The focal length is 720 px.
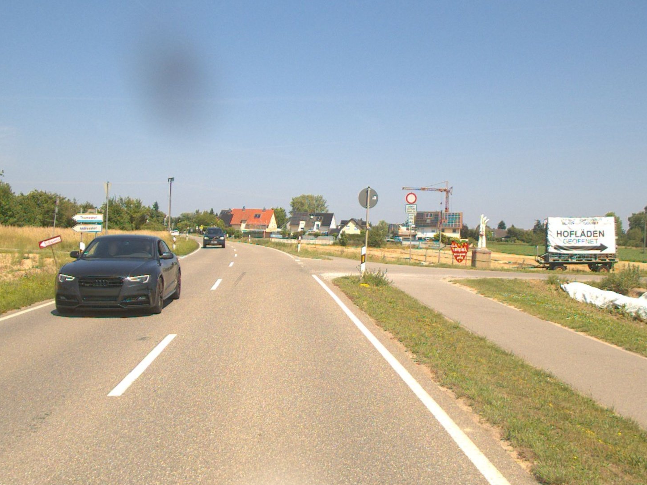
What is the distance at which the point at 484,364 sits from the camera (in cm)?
882

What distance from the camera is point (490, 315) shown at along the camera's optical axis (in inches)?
633

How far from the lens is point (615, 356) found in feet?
36.7

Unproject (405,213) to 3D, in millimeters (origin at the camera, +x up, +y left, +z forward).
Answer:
(1467, -4321, 38066)

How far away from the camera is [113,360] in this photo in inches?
329

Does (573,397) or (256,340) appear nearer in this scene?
(573,397)

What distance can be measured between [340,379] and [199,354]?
7.18 feet

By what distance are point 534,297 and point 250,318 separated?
37.7ft

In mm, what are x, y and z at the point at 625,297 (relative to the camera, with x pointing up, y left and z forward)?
(-1502, -8637, 20880)

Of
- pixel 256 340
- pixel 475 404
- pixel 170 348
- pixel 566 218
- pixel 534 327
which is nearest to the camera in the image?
pixel 475 404

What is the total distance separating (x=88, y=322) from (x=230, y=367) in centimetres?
454

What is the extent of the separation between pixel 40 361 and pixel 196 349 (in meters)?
1.94

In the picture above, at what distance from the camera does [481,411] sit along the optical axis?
6.32 meters

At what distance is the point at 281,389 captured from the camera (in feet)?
22.9

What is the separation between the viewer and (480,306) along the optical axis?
17.9 metres

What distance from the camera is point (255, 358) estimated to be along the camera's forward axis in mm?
8642

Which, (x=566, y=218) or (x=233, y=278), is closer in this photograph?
(x=233, y=278)

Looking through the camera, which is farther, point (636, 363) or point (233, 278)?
point (233, 278)

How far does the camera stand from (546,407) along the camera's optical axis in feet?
21.9

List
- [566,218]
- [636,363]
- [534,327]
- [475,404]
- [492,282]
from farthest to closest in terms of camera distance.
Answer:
[566,218] → [492,282] → [534,327] → [636,363] → [475,404]

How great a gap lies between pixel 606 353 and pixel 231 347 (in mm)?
6002

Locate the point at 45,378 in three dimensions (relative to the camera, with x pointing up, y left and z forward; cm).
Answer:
(-133, 286, 739)

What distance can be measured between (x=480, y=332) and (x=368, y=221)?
30.4ft
